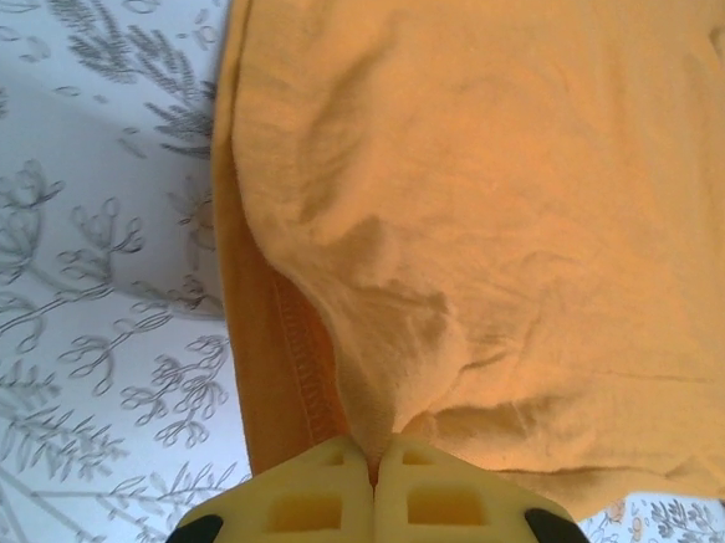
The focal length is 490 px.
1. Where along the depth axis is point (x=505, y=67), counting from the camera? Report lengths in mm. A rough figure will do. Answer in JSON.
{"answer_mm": 258}
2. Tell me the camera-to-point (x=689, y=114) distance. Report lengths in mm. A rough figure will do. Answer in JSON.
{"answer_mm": 354}
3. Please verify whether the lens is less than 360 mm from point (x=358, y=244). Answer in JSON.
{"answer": true}
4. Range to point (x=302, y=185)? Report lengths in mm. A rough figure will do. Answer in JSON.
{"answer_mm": 183}
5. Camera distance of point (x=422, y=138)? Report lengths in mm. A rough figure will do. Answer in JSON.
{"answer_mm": 223}
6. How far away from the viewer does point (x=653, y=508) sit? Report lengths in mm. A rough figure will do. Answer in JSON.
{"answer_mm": 303}
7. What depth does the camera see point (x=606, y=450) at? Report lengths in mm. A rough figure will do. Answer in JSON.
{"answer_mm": 261}
